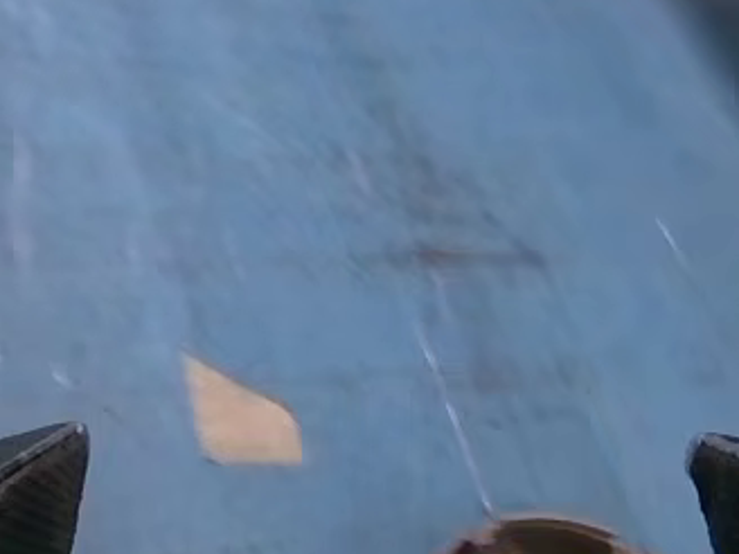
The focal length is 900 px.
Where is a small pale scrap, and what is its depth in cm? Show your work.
Position in the image: (244, 426)
Opposite edges: (192, 403), (301, 461)
Size in the image = sqrt((301 - 192)**2 + (461 - 403)**2) = 123 px
Actual size ~ 2.8 cm
Depth = focal length * actual size / size in the image = 900 * 2.8 / 123 = 20.5 cm
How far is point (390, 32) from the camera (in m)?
0.32
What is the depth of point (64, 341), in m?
0.20
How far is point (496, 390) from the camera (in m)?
0.24
